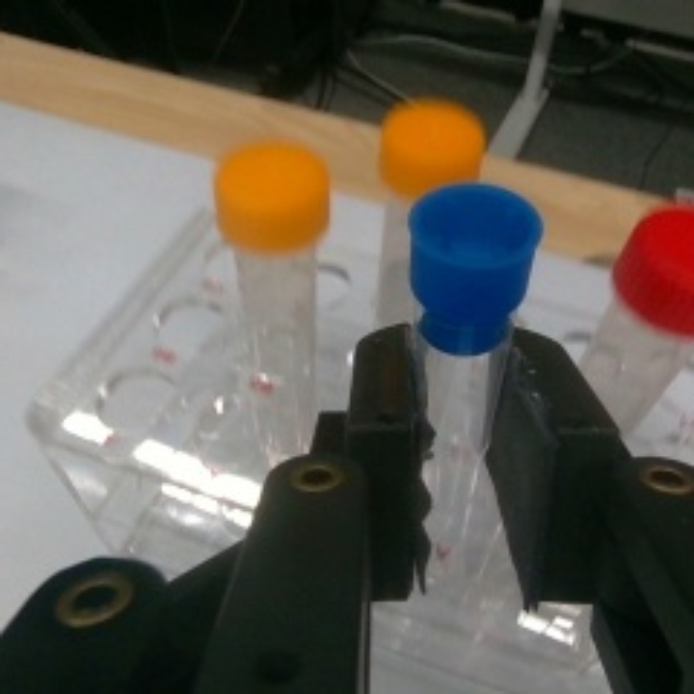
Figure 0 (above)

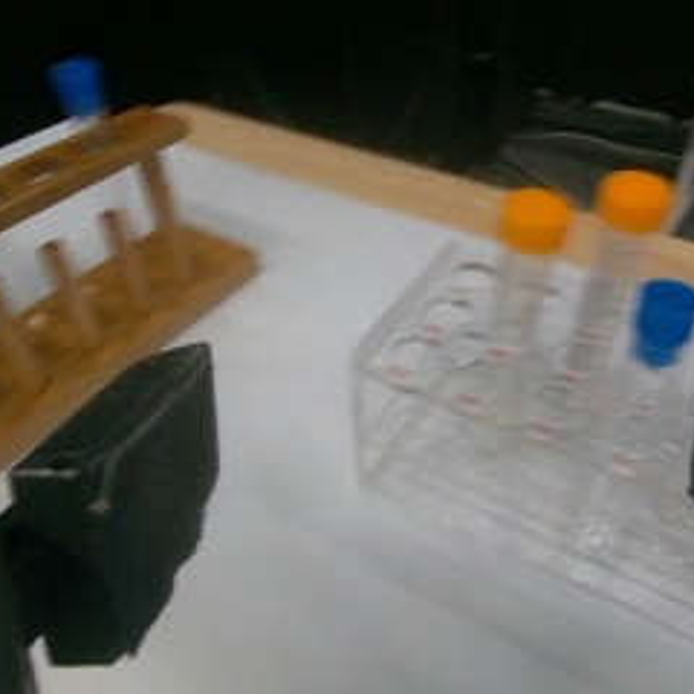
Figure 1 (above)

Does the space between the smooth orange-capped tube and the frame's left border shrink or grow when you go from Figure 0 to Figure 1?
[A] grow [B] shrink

A

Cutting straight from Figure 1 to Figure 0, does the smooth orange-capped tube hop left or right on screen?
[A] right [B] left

B

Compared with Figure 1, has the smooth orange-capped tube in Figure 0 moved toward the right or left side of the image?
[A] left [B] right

A

